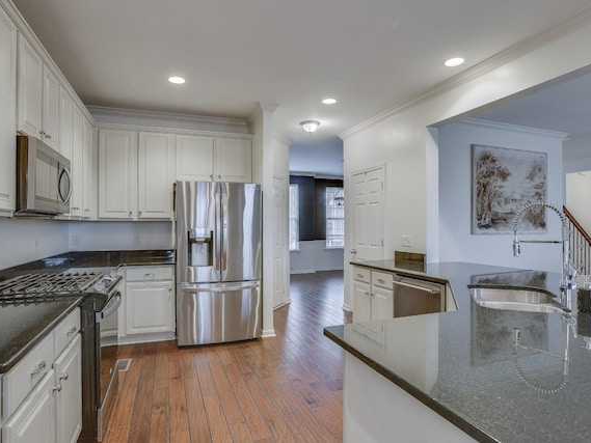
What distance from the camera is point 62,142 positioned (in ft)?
8.75

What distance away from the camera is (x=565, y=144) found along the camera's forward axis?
5.59 meters

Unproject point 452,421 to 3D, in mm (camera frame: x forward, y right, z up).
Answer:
(720, 322, -412)

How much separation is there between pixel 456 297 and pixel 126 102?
3771 millimetres

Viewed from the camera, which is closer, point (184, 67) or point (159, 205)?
point (184, 67)

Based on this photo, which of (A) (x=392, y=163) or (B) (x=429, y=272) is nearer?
(B) (x=429, y=272)

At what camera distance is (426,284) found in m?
2.80

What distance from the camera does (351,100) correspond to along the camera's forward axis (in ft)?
12.3

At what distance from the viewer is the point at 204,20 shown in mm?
2267

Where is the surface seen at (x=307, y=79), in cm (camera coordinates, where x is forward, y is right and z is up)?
(321, 11, 131)

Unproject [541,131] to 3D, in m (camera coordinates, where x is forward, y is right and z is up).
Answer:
(4.76, 3.34, 1.23)

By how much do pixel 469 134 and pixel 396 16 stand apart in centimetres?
260

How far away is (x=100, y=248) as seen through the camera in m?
4.12

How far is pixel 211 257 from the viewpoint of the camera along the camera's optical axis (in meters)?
3.71

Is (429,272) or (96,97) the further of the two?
(96,97)

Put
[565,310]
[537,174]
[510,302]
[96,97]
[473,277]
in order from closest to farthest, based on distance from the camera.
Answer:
1. [565,310]
2. [510,302]
3. [473,277]
4. [96,97]
5. [537,174]

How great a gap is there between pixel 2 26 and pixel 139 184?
2.34m

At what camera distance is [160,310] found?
146 inches

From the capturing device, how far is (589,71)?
2.21 m

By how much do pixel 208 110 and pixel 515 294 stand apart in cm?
357

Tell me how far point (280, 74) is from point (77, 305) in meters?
2.40

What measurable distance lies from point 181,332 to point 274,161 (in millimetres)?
2764

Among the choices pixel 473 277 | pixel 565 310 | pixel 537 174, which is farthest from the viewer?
pixel 537 174
